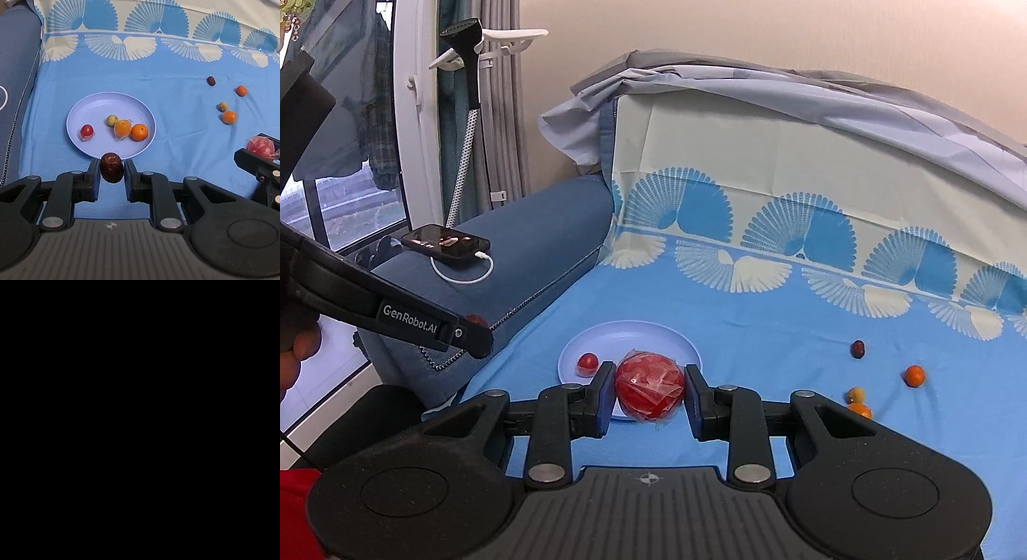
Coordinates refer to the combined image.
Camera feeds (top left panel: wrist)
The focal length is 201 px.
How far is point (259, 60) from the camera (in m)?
0.740
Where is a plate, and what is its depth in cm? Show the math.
Pixel: (76, 108)
Edge pixels: (66, 122), (156, 128)
Apparent size = sqrt((156 - 66)**2 + (128 - 122)**2) = 90 px
Real size ~ 20.0 cm
Distance from the camera = focal length * real size / apparent size = 201 * 20.0 / 90 = 44.7 cm
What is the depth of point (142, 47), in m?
0.715
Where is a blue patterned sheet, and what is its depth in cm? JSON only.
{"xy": [173, 86], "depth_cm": 57.8}
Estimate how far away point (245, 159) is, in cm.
14.5
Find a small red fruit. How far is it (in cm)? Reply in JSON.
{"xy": [86, 131], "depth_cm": 41.7}
